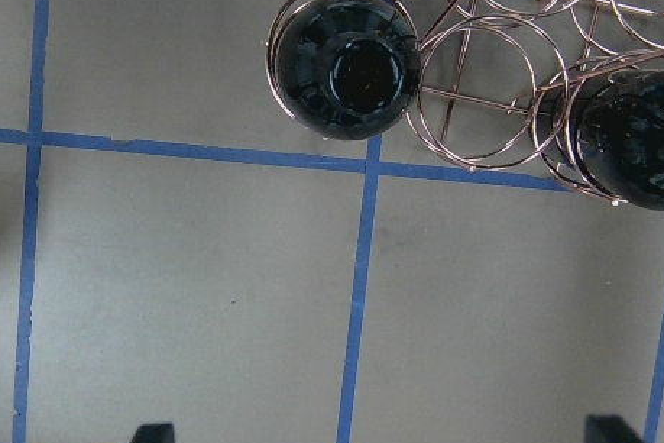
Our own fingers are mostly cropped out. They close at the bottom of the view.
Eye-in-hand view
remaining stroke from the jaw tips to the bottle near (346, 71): 7cm
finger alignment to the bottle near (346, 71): 1cm left / 9cm up
